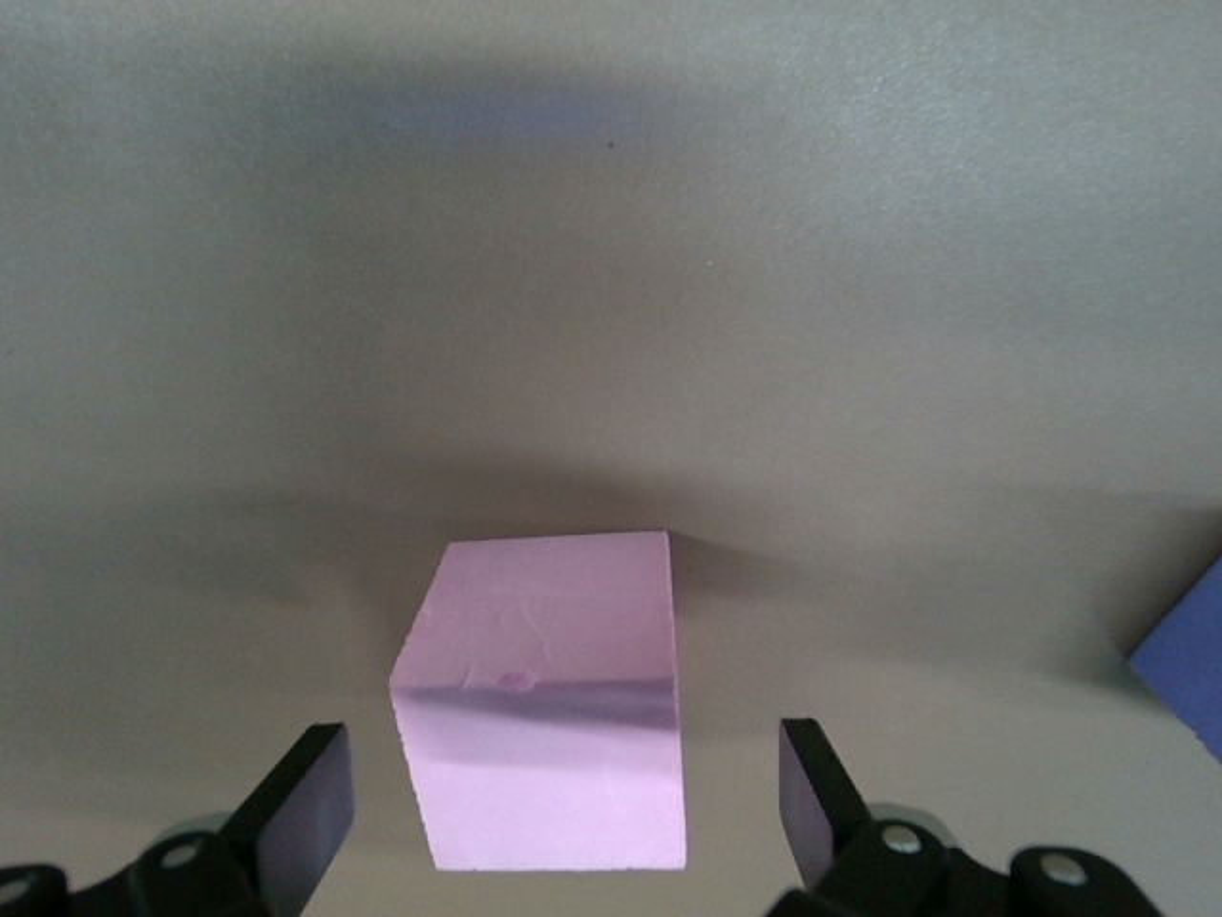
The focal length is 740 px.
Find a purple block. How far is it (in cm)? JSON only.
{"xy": [531, 679], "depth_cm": 14.9}
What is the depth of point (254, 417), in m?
0.19
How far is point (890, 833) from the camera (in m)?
0.11
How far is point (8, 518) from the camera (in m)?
0.21
